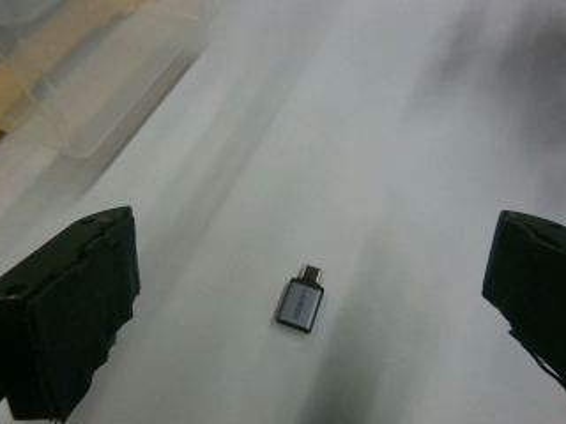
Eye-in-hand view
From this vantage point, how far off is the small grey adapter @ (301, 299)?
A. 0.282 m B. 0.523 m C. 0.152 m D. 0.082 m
C
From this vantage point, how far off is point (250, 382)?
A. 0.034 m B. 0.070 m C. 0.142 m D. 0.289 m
C
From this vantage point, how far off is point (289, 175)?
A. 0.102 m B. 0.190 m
B
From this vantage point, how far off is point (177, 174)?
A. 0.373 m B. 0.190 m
B
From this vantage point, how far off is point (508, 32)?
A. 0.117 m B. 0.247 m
B
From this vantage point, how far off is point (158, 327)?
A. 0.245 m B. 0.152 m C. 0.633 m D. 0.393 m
B
